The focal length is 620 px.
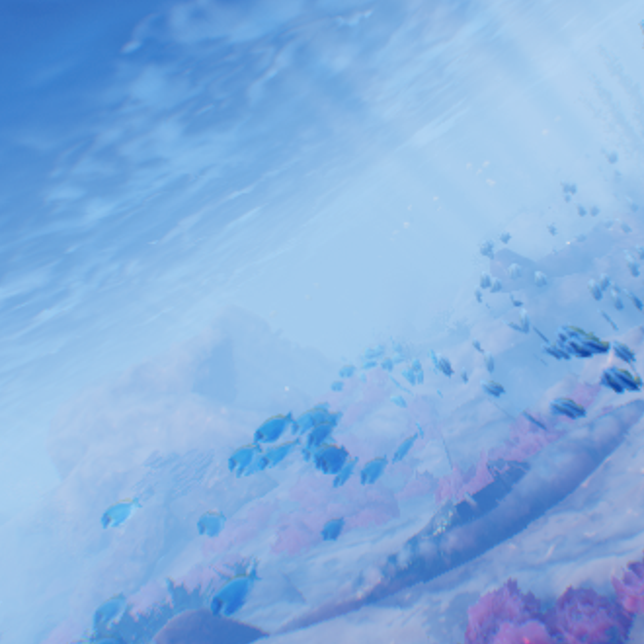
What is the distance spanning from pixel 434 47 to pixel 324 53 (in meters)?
9.06

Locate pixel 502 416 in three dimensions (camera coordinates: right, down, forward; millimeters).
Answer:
(5174, 2614, 17366)

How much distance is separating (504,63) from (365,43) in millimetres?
23005

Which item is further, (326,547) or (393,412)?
(393,412)

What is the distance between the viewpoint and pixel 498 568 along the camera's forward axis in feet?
36.4

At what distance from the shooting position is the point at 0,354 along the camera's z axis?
31.2 m

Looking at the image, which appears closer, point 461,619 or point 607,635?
point 607,635

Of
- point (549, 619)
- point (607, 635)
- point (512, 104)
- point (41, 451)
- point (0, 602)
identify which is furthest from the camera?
point (41, 451)

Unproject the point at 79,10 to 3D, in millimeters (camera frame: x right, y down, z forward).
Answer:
(-4324, -5747, 11798)

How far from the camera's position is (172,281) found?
1559 inches

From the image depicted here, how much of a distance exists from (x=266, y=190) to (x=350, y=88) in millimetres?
8830

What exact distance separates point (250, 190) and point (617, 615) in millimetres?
25910

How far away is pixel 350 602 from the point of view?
1228cm

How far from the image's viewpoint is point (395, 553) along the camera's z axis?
12.4 meters

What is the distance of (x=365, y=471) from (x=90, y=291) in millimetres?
21329

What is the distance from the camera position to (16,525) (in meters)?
41.4

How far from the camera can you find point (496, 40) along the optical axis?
32545 millimetres

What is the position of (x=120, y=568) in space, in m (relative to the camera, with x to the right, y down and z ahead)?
(-6.33, 7.97, 23.50)

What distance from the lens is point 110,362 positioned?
2103 inches

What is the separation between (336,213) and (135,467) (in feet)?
110

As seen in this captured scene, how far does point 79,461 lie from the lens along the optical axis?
33107 mm

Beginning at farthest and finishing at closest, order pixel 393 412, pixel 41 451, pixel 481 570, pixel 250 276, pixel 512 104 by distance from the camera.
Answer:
pixel 41 451 → pixel 512 104 → pixel 250 276 → pixel 393 412 → pixel 481 570

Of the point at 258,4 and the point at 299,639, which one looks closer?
the point at 299,639
